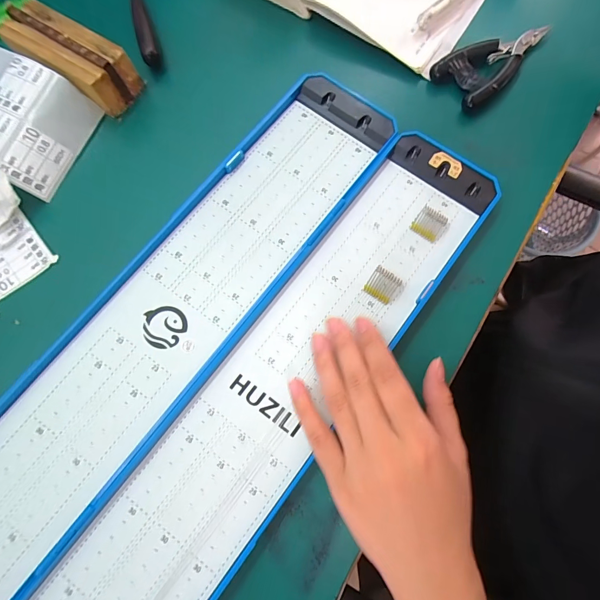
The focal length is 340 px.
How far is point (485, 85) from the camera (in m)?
0.268
